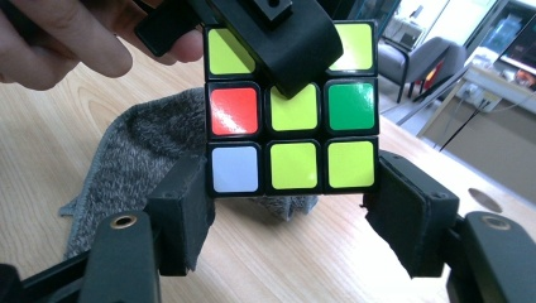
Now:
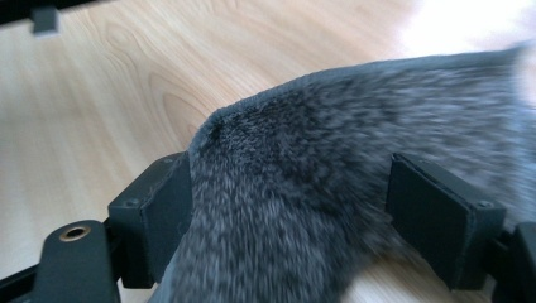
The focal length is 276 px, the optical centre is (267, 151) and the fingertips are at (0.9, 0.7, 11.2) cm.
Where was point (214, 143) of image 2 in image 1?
[128, 126]
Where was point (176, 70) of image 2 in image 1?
[101, 88]
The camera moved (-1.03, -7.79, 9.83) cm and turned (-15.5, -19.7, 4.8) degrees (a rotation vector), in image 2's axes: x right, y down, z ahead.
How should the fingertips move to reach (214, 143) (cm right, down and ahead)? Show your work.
In image 1: (128, 126)
Lens distortion: small
Corrected for the turn = (128, 126) rotated by (15.5, 19.7, -4.8) degrees = (225, 61)
Shift in y = 61 - 143 = -82 px
Pixels from centre = 61 - 151 = -90 px
Depth = (focal length × move down - pixels from centre × move ahead) / shift = (276 × (-7.79) - (-90) × 9.83) / (-82) = (-2150.04 - (-884.7)) / (-82) = -1265.34 / (-82) = 15.4 cm
Right of the camera = (x - centre x) × depth / focal length = (214 - 267) × 15.4 / 276 = -3.0 cm
Down from the camera = (y - centre y) × depth / focal length = (143 - 151) × 15.4 / 276 = -0.4 cm
From the fingertips = (right, down, depth) - fingertips = (-3.0, -0.4, 15.4) - (0.9, 0.7, 11.2) = (-3.9, -1.1, 4.2) cm
Is that point where the fingertips would close? no
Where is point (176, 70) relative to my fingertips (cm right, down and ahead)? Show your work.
In image 1: (101, 88)
Lens distortion: small
Corrected for the turn = (101, 88) rotated by (15.5, 19.7, -4.8) degrees = (196, 27)
Shift in y = 27 - 70 = -43 px
Pixels from centre = 27 - 151 = -124 px
Depth = (focal length × move down - pixels from centre × move ahead) / shift = (276 × (-7.79) - (-124) × 9.83) / (-43) = (-2150.04 - (-1218.92)) / (-43) = -931.12 / (-43) = 21.7 cm
Right of the camera = (x - centre x) × depth / focal length = (176 - 267) × 21.7 / 276 = -7.2 cm
Down from the camera = (y - centre y) × depth / focal length = (70 - 151) × 21.7 / 276 = -6.4 cm
From the fingertips = (right, down, depth) - fingertips = (-7.2, -6.4, 21.7) - (0.9, 0.7, 11.2) = (-8.1, -7.1, 10.5) cm
Is that point where the fingertips would close? no
